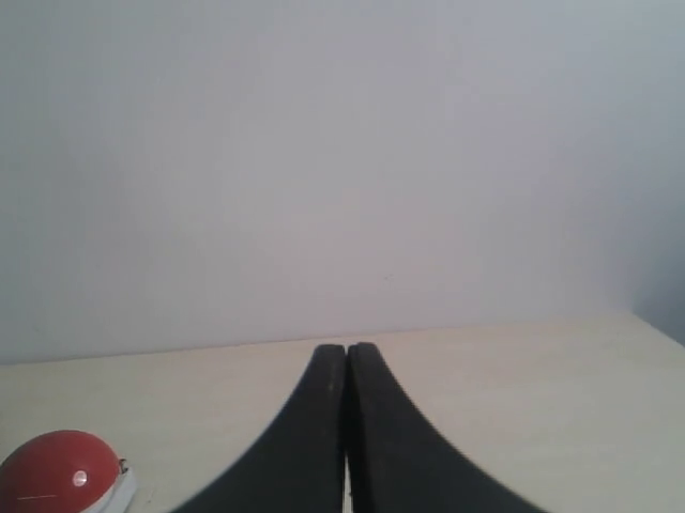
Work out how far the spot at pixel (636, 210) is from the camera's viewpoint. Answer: Estimated at 61.7 cm.
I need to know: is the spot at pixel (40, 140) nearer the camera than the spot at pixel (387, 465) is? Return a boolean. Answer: false
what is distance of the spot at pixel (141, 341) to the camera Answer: Close to 64.7 cm.
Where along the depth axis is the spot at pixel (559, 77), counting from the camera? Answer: Its depth is about 55.1 cm.
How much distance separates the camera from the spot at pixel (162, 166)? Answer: Estimated at 56.1 cm.
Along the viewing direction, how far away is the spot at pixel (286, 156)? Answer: 56.4 cm, roughly.
